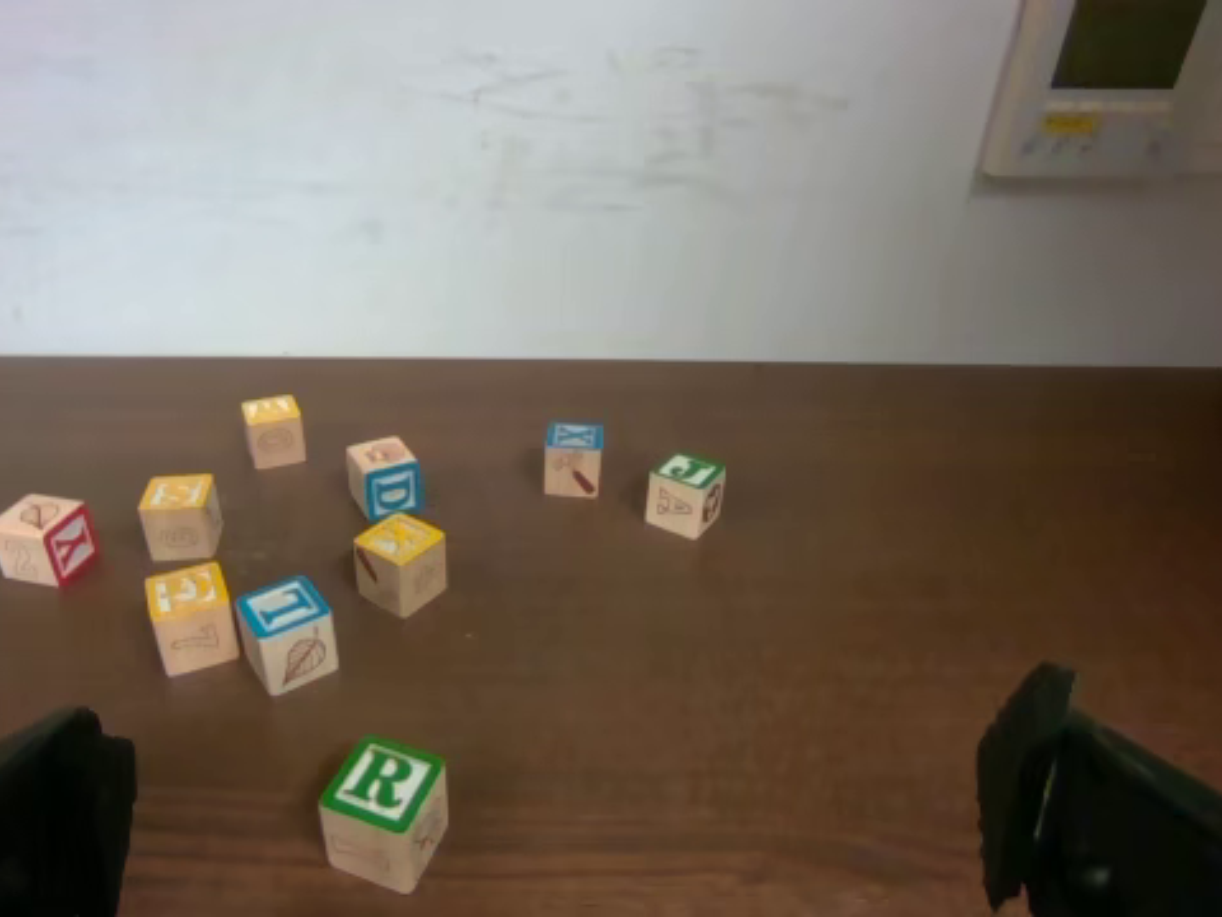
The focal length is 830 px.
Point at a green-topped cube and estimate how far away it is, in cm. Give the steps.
Position in the image: (383, 806)
Endpoints: (327, 790), (442, 833)
Apparent size = √((442 − 327)² + (833 − 790)²) = 123 px
Physical size ≈ 3.9 cm
Depth = focal length × physical size ÷ apparent size = 830 × 3.9 ÷ 123 = 26.3 cm
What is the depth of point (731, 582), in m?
0.40
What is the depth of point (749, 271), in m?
0.60
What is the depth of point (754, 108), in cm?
54.0
